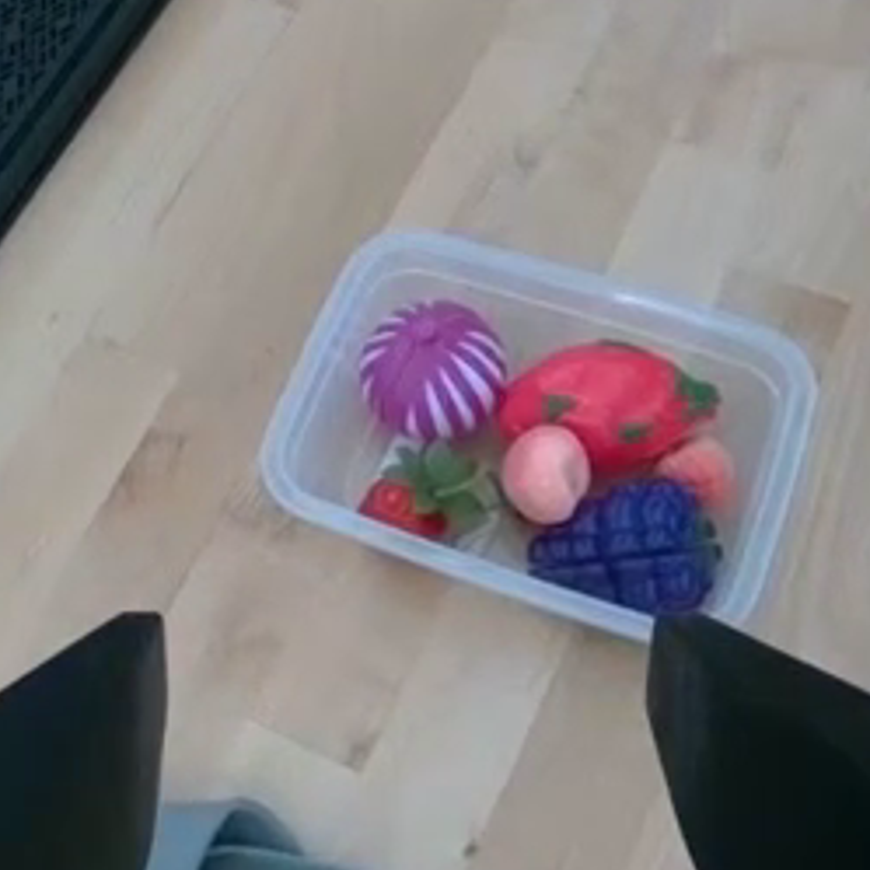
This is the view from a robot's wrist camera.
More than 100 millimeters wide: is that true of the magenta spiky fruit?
nope
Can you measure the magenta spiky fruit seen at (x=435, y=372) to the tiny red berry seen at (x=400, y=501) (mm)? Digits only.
50
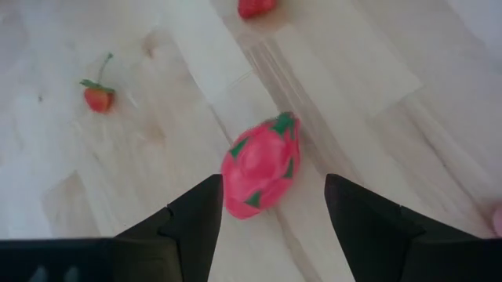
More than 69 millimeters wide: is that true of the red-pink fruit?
nope
